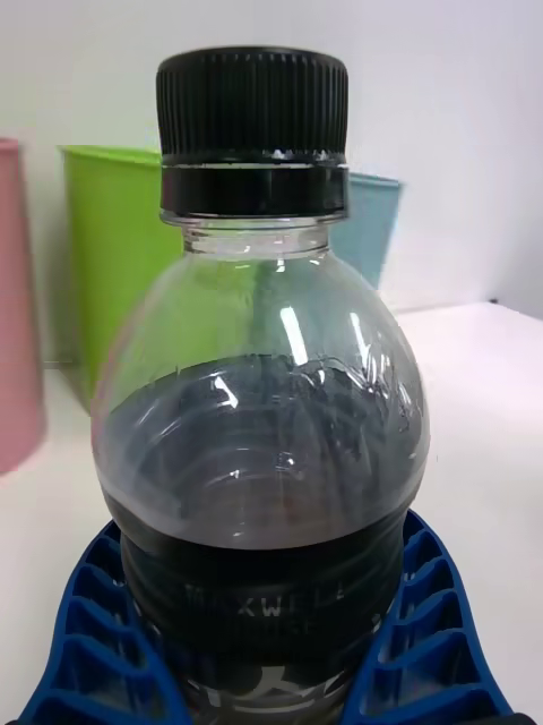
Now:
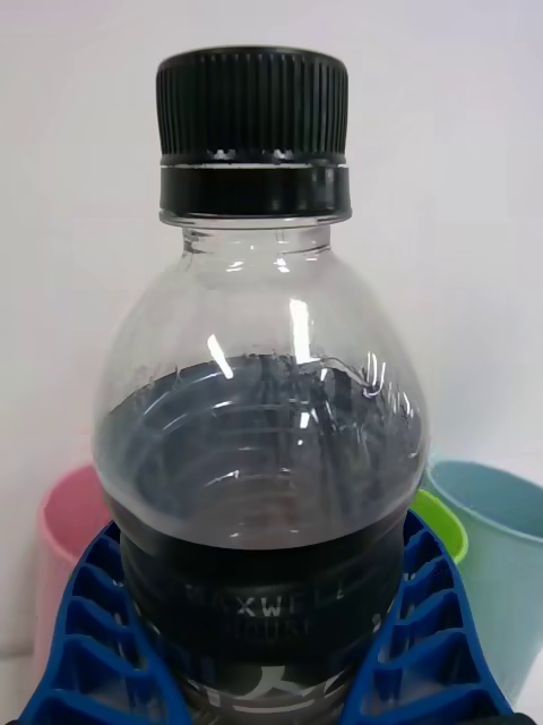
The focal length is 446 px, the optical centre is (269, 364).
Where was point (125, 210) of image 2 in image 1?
out of view
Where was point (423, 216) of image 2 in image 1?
out of view
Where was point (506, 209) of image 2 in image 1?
out of view
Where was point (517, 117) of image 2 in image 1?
out of view
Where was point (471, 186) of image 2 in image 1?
out of view
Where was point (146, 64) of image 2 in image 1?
out of view
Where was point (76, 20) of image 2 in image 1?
out of view
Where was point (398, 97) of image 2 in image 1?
out of view
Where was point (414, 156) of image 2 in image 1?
out of view
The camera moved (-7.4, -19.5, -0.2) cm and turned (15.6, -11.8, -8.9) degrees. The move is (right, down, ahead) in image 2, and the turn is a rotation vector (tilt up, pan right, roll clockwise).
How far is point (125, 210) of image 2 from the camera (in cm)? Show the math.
Same point in image 1: out of view, so can't triangulate
Depth ≈ 34.1 cm
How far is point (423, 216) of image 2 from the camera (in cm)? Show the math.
Same point in image 1: out of view, so can't triangulate
Depth ≈ 42.1 cm
